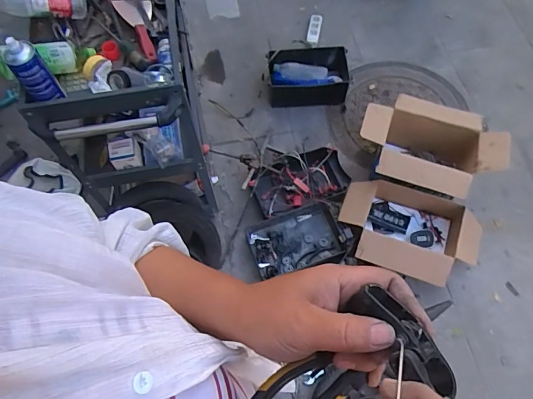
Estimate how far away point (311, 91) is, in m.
1.679
